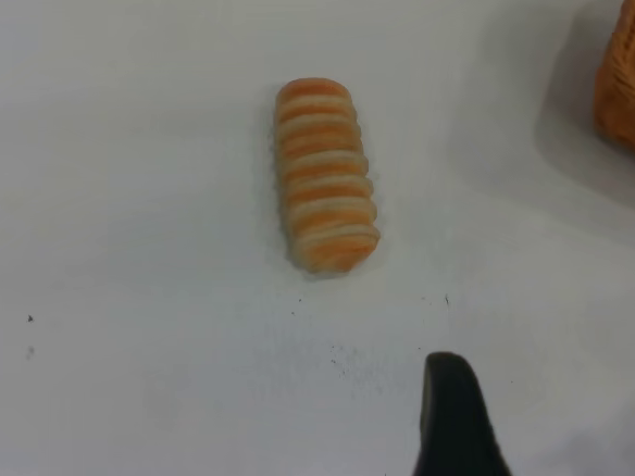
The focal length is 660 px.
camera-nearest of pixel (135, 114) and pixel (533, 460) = Pixel (533, 460).
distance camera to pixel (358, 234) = 44 centimetres.
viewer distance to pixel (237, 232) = 47 centimetres.
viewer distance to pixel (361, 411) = 42 centimetres.
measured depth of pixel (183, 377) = 42 centimetres.
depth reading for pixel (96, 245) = 45 centimetres.
